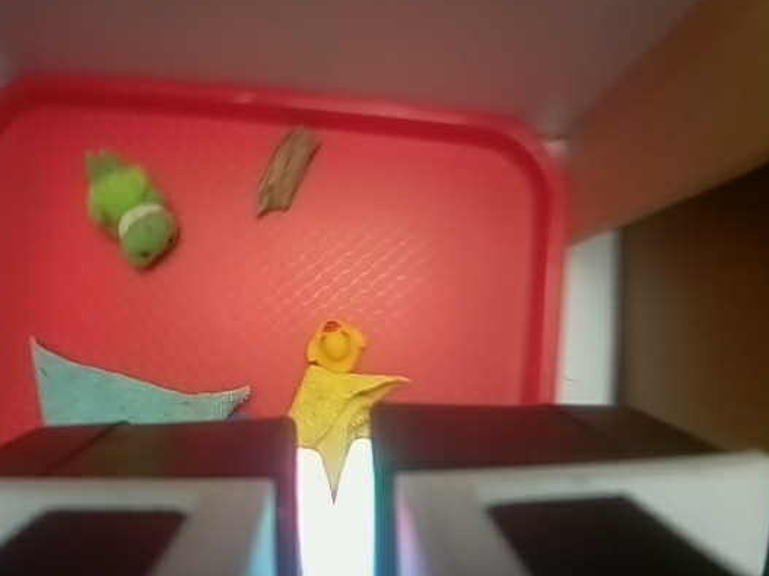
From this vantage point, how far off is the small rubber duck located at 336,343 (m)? About 0.286 m.
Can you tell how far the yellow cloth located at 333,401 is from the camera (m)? About 0.278 m.
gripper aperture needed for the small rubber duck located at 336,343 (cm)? About 3.0 cm.
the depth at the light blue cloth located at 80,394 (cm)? About 29.8 cm.
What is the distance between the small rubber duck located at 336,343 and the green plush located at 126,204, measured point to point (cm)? About 15.4 cm.
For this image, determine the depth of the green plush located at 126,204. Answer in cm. About 29.4 cm.
